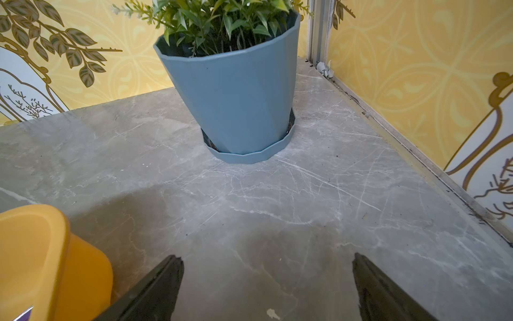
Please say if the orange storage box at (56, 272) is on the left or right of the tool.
left
